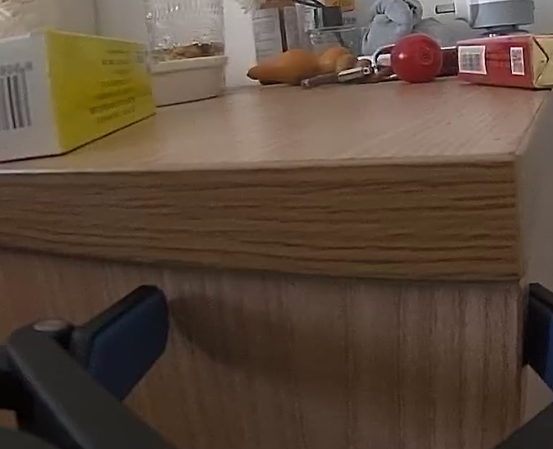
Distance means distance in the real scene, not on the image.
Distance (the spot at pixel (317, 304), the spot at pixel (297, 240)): 1.7 cm
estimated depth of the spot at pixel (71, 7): 65.5 cm
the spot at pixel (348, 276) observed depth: 13.0 cm
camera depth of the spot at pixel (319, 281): 13.6 cm
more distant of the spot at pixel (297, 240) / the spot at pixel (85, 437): the spot at pixel (297, 240)
